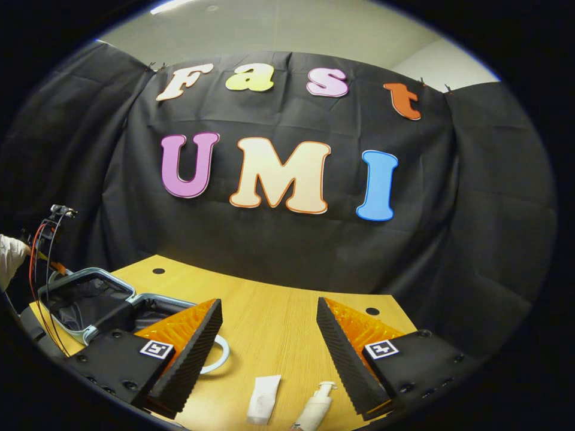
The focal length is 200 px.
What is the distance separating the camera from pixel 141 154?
0.816 m

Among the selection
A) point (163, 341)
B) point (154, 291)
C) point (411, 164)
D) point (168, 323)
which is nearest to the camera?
point (163, 341)

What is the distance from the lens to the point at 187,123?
0.803 metres

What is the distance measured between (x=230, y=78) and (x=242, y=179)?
2.423 ft

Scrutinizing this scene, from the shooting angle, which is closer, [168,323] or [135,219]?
[168,323]

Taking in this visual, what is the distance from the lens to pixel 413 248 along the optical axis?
0.769 meters

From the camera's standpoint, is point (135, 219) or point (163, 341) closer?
point (163, 341)

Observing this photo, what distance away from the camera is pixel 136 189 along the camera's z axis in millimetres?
836

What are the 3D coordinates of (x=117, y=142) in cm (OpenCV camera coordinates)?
(-112.4, -58.5, 82.1)

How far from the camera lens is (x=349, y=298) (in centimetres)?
70.5

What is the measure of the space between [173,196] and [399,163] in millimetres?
1098

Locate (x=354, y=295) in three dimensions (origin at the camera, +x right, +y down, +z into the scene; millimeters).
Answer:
(299, 388, 737)

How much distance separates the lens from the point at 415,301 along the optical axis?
0.775 metres

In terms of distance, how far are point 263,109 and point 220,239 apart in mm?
738

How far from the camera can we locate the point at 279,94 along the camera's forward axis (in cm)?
80.4

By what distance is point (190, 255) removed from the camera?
847 millimetres

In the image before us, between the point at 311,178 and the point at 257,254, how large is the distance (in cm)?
43.6

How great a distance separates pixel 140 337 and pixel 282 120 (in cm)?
94.9

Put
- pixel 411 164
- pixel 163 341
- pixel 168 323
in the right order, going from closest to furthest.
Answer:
pixel 163 341 → pixel 168 323 → pixel 411 164

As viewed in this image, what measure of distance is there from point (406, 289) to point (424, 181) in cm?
60.8

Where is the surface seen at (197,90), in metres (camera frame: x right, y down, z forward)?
(-0.493, -0.831, 0.801)

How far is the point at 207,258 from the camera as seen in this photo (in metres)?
0.839
